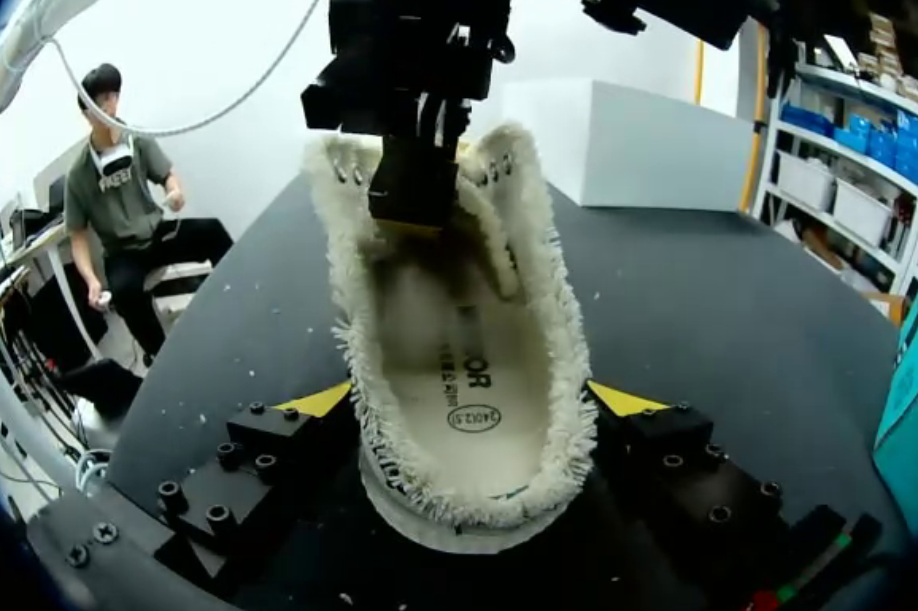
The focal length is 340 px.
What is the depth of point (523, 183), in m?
0.12
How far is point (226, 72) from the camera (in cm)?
103.4
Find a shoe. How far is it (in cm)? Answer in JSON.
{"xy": [497, 459], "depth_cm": 8.9}
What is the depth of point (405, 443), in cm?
8.7
